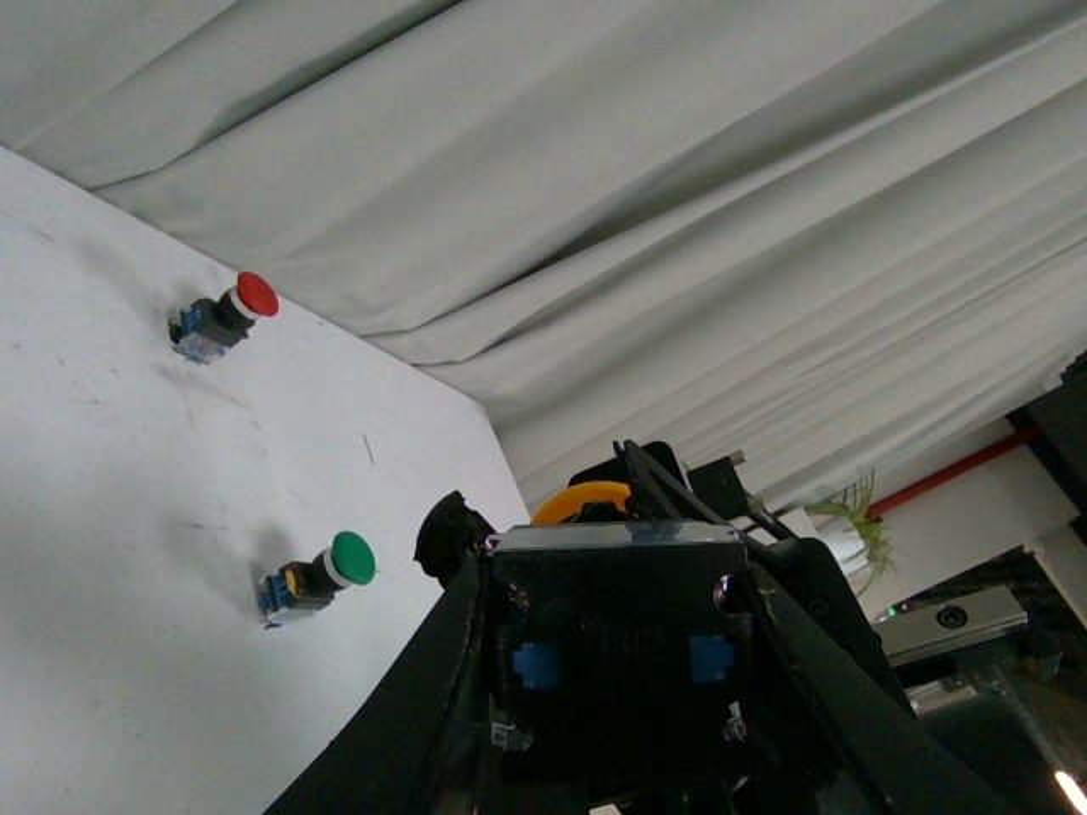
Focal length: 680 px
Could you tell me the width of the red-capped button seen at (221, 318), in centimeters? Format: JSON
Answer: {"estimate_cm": 3.8}
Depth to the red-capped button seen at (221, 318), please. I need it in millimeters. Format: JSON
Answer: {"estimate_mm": 497}
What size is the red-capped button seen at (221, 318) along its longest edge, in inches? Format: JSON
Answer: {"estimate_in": 3.3}
